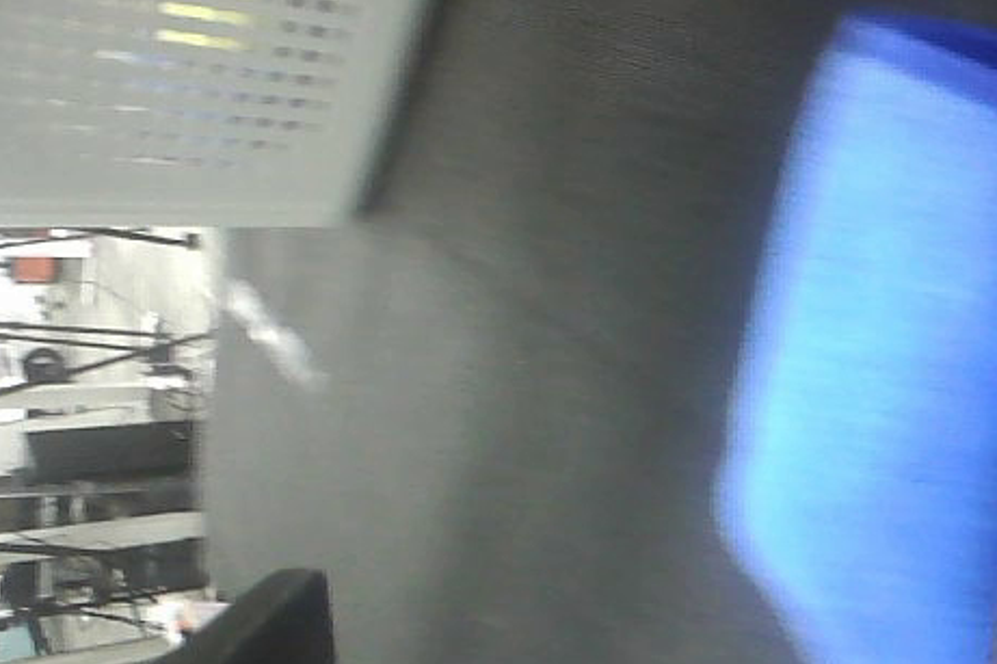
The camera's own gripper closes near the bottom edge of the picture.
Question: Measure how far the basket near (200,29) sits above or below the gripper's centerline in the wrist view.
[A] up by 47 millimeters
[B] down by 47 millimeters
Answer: [A]

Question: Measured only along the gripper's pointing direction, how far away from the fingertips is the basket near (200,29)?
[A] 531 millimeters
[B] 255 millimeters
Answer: [B]

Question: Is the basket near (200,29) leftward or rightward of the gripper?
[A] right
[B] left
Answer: [B]

